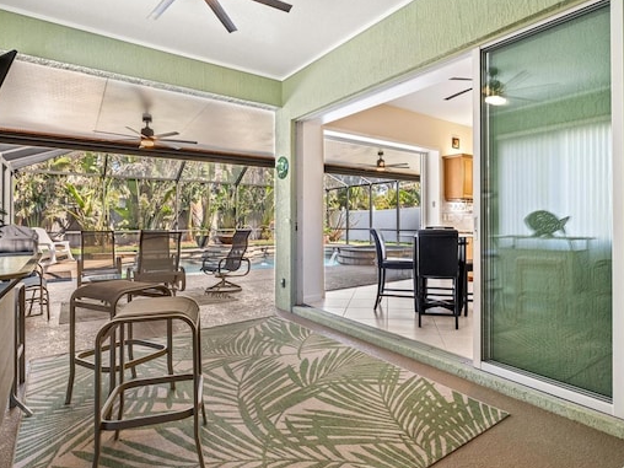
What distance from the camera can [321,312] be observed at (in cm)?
415

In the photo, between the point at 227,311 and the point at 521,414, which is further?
the point at 227,311

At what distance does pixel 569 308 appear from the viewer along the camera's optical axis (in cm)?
207

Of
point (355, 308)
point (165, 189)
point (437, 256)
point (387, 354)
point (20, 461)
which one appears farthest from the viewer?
point (165, 189)

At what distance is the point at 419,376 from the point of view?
2588mm

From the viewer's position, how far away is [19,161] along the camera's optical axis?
8.65 m

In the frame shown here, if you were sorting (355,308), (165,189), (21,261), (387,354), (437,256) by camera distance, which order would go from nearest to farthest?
(21,261) < (387,354) < (437,256) < (355,308) < (165,189)

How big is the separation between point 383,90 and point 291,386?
2600 millimetres

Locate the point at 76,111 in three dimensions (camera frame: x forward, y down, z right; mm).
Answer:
(5768, -1766, -3350)

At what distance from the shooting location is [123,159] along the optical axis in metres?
9.72

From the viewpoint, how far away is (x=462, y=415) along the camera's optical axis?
6.76 ft

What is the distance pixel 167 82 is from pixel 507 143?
131 inches

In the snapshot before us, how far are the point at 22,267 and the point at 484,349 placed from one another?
264 cm

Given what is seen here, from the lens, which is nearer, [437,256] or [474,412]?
[474,412]

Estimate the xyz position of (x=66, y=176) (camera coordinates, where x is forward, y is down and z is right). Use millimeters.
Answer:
(9272, -1332, -5581)

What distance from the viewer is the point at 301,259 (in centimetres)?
469

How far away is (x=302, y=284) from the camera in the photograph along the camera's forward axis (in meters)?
4.68

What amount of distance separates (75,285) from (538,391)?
262 inches

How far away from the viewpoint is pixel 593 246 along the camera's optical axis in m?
1.97

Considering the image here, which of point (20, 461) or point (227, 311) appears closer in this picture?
point (20, 461)

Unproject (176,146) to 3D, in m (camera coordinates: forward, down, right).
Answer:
(7.61, -1.68, -2.59)

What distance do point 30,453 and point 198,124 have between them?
5.59m

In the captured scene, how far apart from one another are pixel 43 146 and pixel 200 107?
2854 millimetres
